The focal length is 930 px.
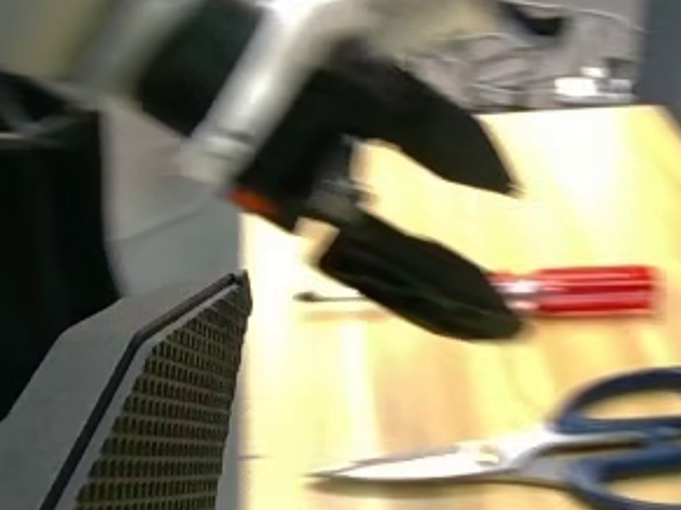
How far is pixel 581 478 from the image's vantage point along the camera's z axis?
13.86 inches

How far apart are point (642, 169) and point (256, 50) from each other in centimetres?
36.6

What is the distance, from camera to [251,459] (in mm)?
386

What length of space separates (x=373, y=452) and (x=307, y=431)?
0.099ft

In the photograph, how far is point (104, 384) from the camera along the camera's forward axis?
7.7 cm

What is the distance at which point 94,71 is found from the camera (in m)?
0.26

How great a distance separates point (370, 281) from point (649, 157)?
13.51 inches

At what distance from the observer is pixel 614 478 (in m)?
0.36

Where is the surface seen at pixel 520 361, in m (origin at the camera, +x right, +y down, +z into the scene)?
(0.082, 0.049, 0.418)

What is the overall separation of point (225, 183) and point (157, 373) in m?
0.19

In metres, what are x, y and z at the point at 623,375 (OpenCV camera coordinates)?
(0.124, 0.053, 0.397)

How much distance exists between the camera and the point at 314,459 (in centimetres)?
38.1

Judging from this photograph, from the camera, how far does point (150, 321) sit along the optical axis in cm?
8.6

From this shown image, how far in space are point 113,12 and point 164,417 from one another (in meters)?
0.19

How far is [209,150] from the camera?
0.841ft

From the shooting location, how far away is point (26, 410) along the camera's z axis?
3.01 inches

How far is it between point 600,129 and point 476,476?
312 mm

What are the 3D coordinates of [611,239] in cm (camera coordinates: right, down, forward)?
(14.7, -0.8, 49.0)

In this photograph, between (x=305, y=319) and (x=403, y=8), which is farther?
(x=305, y=319)
